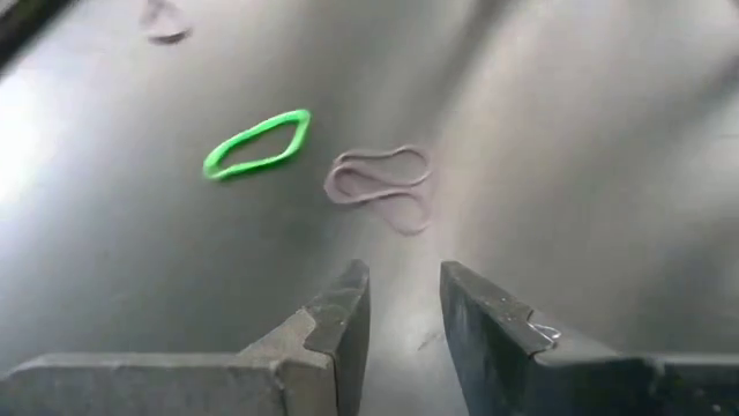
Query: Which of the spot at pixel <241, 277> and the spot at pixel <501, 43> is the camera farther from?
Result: The spot at pixel <501, 43>
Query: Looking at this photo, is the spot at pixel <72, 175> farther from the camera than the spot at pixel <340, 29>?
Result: No
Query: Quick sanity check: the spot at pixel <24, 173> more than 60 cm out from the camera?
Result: No
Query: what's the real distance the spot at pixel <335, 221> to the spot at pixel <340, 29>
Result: 16.9 cm
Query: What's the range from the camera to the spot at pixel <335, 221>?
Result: 24.9 cm
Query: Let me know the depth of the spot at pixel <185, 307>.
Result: 21.8 cm
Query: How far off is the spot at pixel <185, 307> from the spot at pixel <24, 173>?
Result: 13.8 cm
